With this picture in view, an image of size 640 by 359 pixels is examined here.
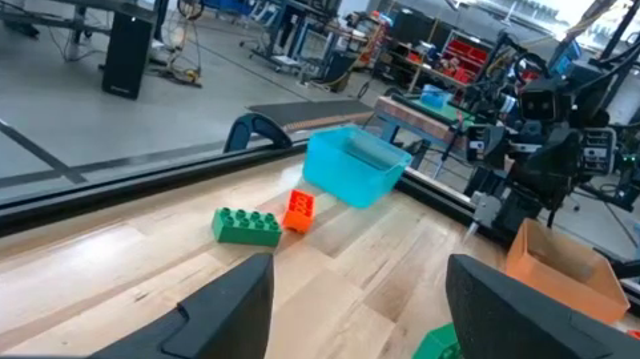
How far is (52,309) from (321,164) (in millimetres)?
415

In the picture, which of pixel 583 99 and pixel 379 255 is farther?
pixel 583 99

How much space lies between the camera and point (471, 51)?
4.187m

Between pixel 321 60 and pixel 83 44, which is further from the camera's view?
pixel 321 60

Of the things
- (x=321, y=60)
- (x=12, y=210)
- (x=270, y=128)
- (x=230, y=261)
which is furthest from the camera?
(x=321, y=60)

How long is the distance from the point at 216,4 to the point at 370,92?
1863 mm

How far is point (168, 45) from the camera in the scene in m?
4.240

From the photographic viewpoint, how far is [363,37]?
14.609ft

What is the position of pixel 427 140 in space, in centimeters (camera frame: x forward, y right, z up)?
(197.2, 49.3, 17.8)

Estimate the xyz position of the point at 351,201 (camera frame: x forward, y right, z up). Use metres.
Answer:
(0.633, 0.047, -0.033)

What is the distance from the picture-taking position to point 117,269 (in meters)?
0.337

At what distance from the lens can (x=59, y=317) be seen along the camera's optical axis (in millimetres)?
279

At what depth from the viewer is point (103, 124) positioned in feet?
9.205

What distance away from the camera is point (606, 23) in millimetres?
3896

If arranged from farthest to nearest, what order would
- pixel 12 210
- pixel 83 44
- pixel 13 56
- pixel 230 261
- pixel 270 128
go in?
pixel 83 44
pixel 13 56
pixel 270 128
pixel 230 261
pixel 12 210

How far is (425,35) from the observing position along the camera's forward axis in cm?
438.3

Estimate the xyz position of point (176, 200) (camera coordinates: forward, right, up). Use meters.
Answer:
(0.463, -0.153, -0.022)

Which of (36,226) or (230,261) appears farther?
(230,261)

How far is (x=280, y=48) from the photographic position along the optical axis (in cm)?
486.2

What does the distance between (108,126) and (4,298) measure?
281.6cm

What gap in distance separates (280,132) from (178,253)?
1.134 feet

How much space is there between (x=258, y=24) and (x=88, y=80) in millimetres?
2216

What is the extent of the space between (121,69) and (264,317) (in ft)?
12.005
